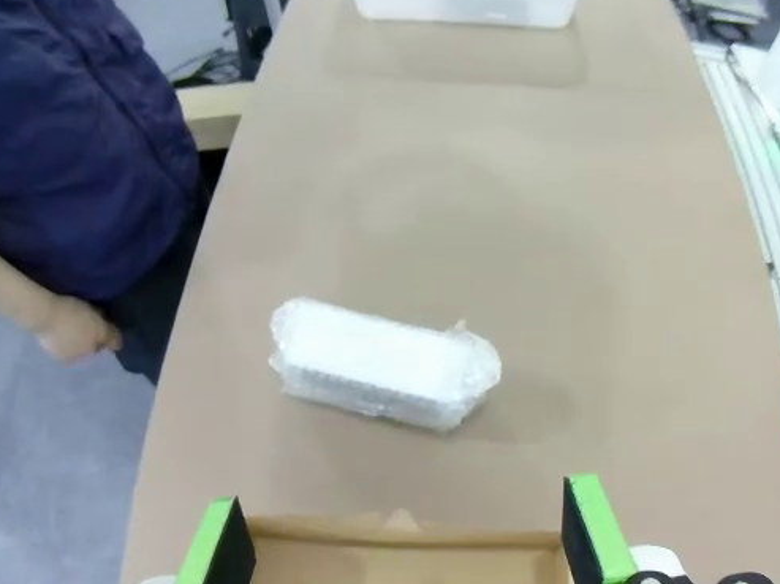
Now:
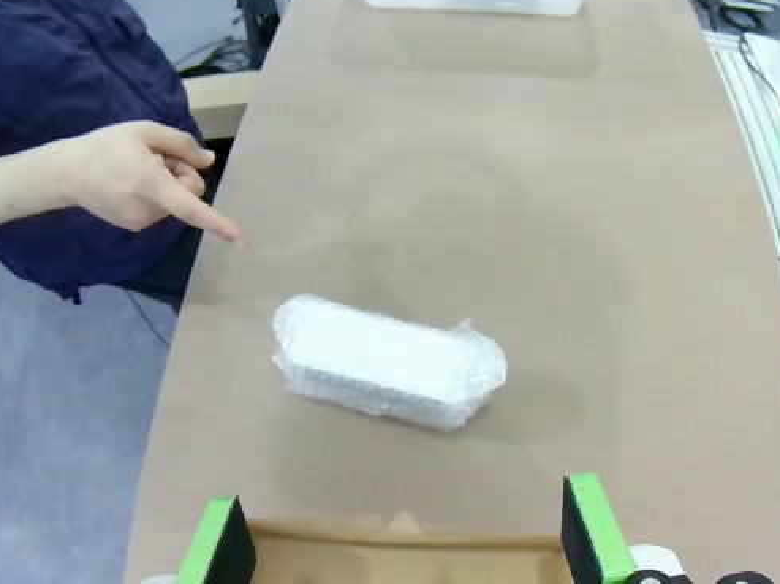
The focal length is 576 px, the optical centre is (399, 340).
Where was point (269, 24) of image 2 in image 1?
[260, 37]
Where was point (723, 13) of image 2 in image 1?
[711, 26]
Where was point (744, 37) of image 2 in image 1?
[731, 48]
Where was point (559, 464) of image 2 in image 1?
[554, 464]
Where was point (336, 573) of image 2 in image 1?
[333, 573]
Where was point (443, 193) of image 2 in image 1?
[437, 200]
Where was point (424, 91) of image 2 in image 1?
[418, 100]
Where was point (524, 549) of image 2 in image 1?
[520, 548]
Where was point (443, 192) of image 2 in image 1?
[437, 199]
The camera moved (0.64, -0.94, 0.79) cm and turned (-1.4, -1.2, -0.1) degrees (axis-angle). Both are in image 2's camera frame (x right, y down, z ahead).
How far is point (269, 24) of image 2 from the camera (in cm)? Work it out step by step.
Same point in image 1: (260, 37)
Lens distortion: too large to triangulate
Estimated depth ≈ 162.7 cm
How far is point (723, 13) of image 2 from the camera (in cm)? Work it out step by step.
Same point in image 1: (711, 26)
Lens distortion: too large to triangulate
Estimated depth ≈ 202.4 cm
